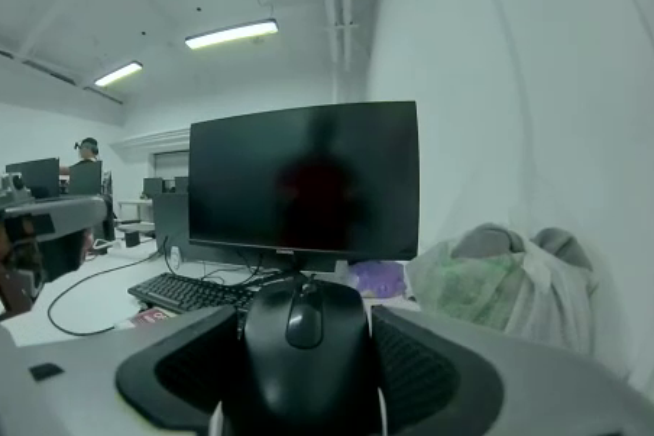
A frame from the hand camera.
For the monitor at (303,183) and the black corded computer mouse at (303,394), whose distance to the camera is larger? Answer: the monitor
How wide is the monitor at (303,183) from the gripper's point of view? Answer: roughly 35.9 cm
